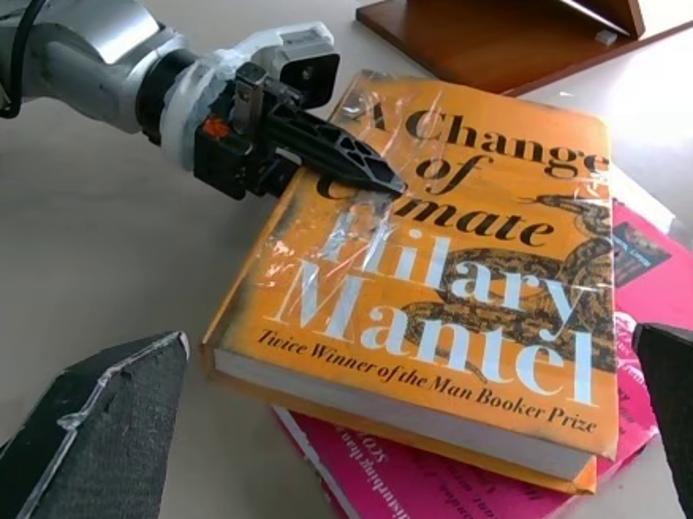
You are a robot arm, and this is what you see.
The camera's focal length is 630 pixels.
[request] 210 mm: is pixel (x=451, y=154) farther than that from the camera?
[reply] yes
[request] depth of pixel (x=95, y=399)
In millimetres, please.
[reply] 73
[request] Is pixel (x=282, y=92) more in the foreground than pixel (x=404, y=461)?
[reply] no
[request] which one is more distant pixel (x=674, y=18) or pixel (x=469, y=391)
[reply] pixel (x=674, y=18)
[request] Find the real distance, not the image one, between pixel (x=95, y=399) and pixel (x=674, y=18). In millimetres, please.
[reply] 613
